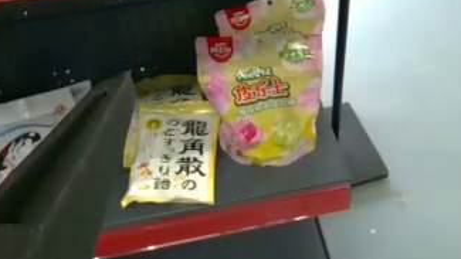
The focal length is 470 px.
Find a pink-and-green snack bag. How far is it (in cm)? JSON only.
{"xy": [258, 70], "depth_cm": 62.6}
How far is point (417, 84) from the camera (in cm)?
159.1
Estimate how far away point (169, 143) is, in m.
0.714
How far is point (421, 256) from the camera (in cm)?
116.2
